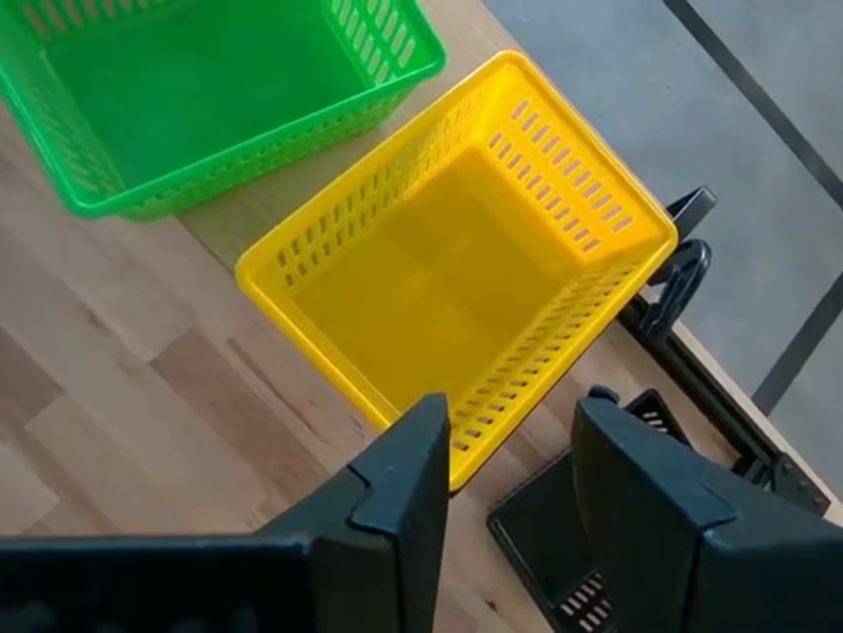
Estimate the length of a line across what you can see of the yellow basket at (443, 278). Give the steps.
Physical size ≈ 11.7 cm
Edge pixels: (367, 155), (569, 365)
Size in pixels = √((569 - 367)² + (365 - 155)²) = 291 px
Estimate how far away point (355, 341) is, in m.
0.263
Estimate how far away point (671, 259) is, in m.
0.463
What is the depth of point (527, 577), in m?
0.405
